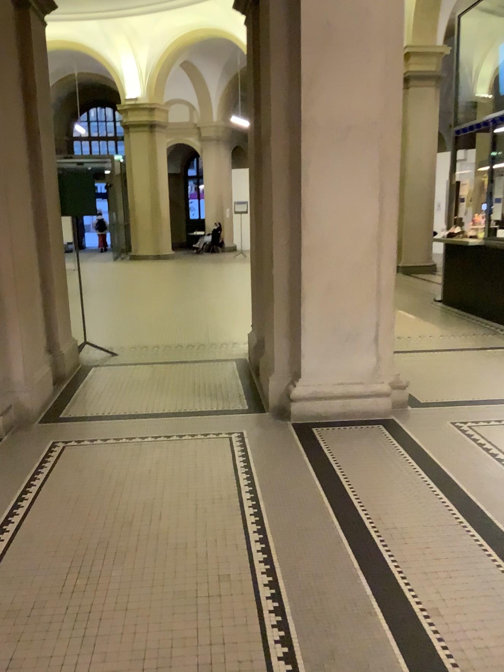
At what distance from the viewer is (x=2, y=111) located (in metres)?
3.98

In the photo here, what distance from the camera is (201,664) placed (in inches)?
75.6

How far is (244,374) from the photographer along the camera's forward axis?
16.3ft

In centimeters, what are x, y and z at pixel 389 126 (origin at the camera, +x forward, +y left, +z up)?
(404, -91, 139)

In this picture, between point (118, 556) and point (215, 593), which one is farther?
point (118, 556)

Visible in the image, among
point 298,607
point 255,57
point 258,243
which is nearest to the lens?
point 298,607

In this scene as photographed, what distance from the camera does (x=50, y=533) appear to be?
8.96 ft

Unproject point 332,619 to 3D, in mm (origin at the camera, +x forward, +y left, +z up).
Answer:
(2124, -282, -992)

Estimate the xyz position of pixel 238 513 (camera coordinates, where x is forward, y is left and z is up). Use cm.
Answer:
(289, 6, -85)

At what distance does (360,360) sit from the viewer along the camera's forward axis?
4.25 meters

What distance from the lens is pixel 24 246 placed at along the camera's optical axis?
14.4ft

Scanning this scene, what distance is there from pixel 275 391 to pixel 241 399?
39 centimetres

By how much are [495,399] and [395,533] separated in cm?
219

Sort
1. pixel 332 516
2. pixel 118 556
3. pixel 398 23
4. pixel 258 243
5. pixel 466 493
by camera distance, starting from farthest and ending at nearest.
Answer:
pixel 258 243, pixel 398 23, pixel 466 493, pixel 332 516, pixel 118 556

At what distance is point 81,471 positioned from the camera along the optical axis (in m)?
3.40

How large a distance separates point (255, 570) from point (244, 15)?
3878mm

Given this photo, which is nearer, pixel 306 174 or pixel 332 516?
pixel 332 516

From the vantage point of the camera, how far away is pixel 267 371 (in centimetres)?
463

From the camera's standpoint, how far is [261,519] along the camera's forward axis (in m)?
2.82

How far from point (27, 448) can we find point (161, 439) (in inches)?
32.7

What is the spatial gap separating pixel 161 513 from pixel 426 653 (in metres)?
1.38

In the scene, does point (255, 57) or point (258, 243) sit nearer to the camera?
point (255, 57)

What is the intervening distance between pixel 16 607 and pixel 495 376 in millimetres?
4007
